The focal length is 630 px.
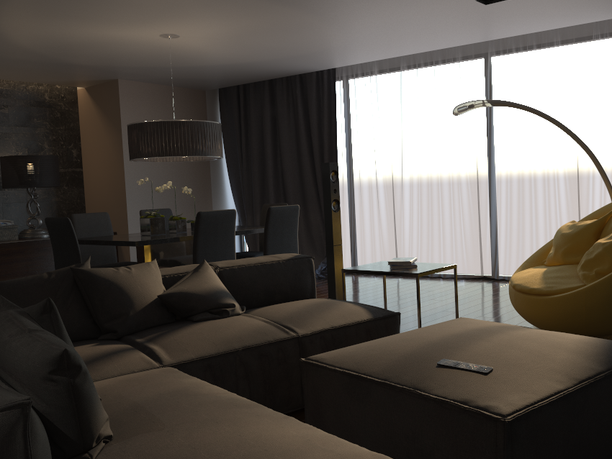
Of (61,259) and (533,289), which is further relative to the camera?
(61,259)

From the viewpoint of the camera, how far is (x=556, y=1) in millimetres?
4840

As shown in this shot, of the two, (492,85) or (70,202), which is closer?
(492,85)

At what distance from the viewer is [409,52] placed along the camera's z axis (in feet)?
21.8

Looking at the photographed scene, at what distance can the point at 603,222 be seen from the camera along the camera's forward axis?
14.2 ft

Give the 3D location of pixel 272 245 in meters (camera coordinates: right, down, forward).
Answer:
(-0.28, 0.14, 5.39)

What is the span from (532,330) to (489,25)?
3.74 metres

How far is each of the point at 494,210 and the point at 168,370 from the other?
4.99 metres

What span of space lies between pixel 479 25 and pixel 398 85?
6.24ft

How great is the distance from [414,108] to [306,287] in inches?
154

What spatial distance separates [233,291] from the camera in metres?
3.74

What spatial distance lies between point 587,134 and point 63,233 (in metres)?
4.88

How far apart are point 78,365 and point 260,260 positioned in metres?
2.33

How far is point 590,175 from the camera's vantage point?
6104 millimetres

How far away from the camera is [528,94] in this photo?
21.2 feet

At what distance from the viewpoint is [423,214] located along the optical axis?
7289 millimetres

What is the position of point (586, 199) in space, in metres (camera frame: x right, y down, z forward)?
(2.84, -0.30, 6.16)

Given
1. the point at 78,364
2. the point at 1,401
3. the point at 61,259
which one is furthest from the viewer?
the point at 61,259

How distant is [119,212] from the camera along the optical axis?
313 inches

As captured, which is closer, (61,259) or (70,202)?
(61,259)

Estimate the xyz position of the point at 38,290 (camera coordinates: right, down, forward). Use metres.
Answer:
(-1.22, 0.28, 3.06)

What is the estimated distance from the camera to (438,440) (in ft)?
6.61

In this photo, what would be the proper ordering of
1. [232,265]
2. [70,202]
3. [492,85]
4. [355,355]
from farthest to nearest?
[70,202]
[492,85]
[232,265]
[355,355]
